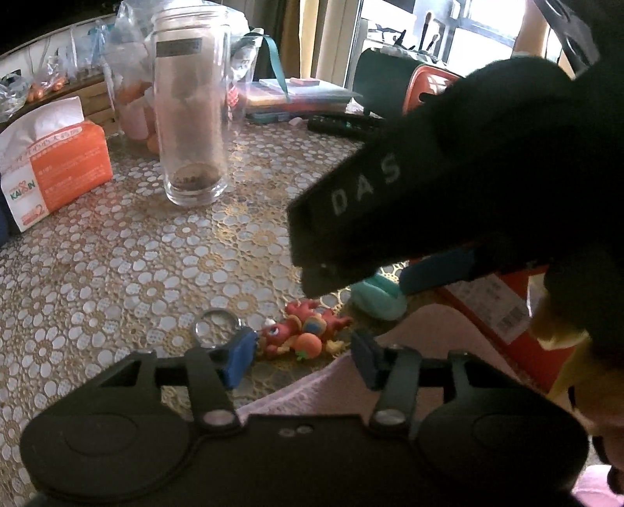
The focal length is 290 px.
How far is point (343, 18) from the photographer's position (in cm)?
110.7

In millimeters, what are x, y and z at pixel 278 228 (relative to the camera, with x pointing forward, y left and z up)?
(244, 23, 32)

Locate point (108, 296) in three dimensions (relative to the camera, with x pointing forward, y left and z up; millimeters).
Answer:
(172, 141, -22)

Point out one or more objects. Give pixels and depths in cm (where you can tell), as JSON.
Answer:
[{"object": "tall glass jar", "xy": [191, 129]}, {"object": "pink cloth", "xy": [438, 337], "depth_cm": 18.1}, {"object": "red dragon keychain", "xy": [300, 332], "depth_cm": 16.4}, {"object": "metal ring", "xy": [217, 322]}, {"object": "orange tissue pack", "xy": [51, 164]}]

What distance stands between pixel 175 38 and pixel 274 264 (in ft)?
0.61

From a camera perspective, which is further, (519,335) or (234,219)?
(234,219)

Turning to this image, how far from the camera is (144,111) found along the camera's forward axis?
11.23 inches

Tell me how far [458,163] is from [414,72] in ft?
1.53

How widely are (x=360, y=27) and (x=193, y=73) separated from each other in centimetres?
166.5

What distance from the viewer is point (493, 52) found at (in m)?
1.66

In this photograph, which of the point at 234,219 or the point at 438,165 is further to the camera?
the point at 234,219

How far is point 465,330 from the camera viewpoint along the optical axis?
18.7 cm

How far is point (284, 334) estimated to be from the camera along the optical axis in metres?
0.16

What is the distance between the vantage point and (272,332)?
164mm

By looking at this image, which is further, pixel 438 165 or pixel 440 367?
pixel 440 367

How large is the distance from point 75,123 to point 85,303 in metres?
0.21

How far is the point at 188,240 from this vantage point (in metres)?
0.22

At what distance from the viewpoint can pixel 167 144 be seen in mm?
208
